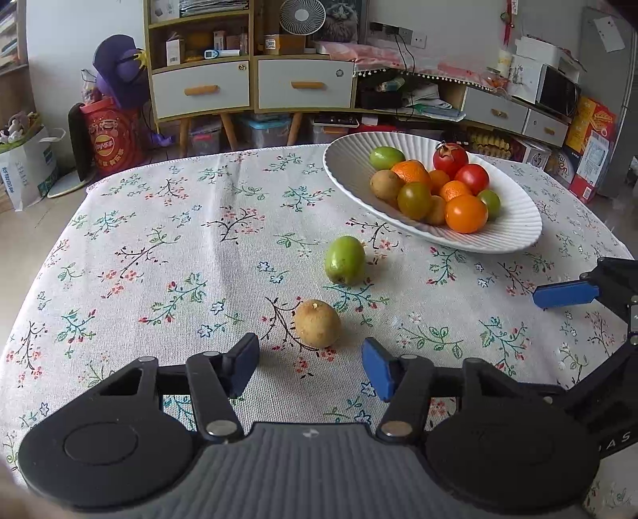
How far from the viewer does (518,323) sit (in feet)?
0.578

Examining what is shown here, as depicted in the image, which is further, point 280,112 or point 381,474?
point 280,112

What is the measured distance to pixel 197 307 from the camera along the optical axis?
17.9 cm

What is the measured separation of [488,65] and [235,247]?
1756 millimetres

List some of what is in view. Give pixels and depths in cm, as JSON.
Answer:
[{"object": "white ribbed bowl", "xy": [514, 236], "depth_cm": 19.3}, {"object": "green fruit", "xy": [345, 260], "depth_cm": 18.6}, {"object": "small brown fruit", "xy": [317, 323], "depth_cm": 15.2}, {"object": "red bucket", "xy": [114, 136], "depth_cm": 90.7}]

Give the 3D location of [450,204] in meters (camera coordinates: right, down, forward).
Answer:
(0.109, -0.054, 0.209)

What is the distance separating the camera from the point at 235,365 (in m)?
0.104

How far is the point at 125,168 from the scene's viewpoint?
1020mm

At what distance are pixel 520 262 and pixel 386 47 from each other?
1250mm

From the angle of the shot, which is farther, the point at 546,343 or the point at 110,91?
the point at 110,91

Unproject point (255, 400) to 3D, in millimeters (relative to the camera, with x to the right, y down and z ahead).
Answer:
(-28, 64, 139)

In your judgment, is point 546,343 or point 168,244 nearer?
point 546,343

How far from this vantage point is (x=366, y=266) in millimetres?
210

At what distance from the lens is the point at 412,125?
113.2cm

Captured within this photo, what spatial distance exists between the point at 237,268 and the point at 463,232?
0.173 m

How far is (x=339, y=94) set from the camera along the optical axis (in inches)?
38.64

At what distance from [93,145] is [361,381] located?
4.457 feet

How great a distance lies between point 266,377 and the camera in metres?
0.149
